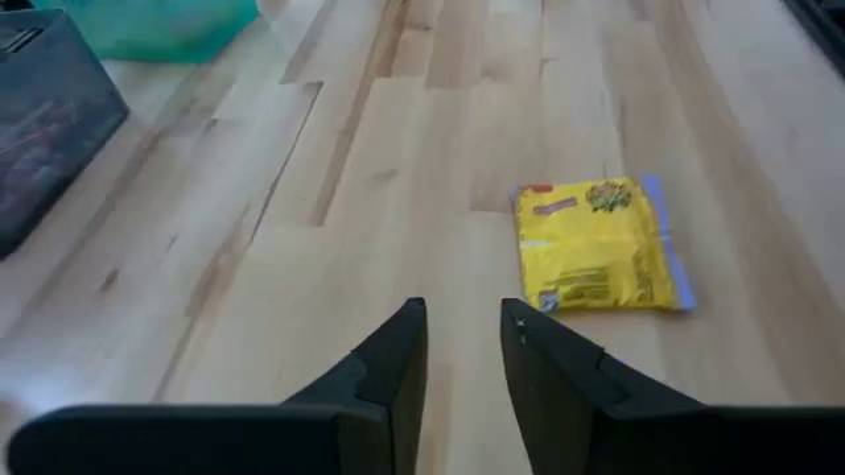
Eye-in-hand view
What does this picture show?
An open black gripper is above a light wooden surface with a small yellow packet on the right, and a dark see-through container and something green at the upper left.
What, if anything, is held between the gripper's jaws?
The gripper is open and isn't holding anything.
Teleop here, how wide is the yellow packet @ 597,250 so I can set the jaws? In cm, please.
7.3cm
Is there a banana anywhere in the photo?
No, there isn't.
